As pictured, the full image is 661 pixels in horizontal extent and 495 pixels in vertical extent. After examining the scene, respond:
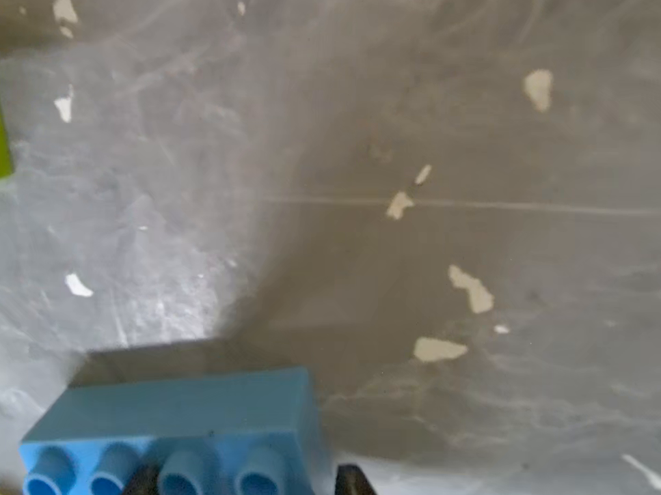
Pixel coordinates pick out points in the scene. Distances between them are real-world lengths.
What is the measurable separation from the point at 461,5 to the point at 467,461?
0.286 ft

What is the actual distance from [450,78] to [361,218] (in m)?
0.03

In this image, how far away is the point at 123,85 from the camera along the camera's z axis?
8.6cm

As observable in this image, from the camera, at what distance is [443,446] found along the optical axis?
0.11 m

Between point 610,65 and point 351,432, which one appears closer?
point 610,65

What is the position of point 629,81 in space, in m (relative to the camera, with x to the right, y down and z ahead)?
(0.047, -0.026, 0.085)

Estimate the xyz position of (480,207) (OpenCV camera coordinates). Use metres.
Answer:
(0.026, -0.007, 0.093)

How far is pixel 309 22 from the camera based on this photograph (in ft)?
0.27

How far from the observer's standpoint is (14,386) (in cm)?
11.2

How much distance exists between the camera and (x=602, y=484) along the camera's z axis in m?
0.11

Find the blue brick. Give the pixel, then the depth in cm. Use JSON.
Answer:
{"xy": [179, 442], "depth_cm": 8.8}

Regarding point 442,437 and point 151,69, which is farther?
point 442,437

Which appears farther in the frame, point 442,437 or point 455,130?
point 442,437

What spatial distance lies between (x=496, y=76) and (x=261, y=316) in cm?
6.2

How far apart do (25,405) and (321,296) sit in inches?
3.46

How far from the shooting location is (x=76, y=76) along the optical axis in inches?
3.38

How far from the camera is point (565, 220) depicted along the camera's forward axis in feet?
0.31

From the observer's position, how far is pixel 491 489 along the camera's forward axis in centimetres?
11.3
